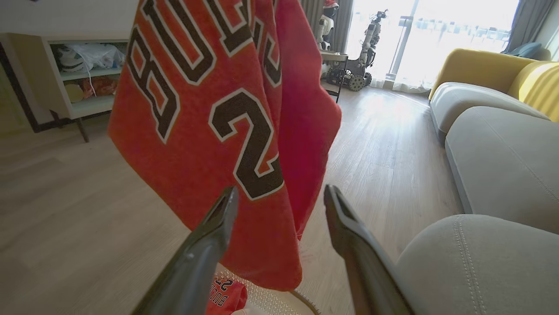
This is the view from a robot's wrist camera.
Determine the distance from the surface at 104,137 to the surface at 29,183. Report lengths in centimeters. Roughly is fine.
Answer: 43 centimeters
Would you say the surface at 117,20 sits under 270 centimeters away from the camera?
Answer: yep
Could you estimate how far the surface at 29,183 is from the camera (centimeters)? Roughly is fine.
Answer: 86 centimeters
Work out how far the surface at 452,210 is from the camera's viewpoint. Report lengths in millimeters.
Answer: 966 millimeters
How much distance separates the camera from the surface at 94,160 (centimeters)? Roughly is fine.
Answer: 104 centimeters
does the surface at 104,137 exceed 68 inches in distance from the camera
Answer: nope
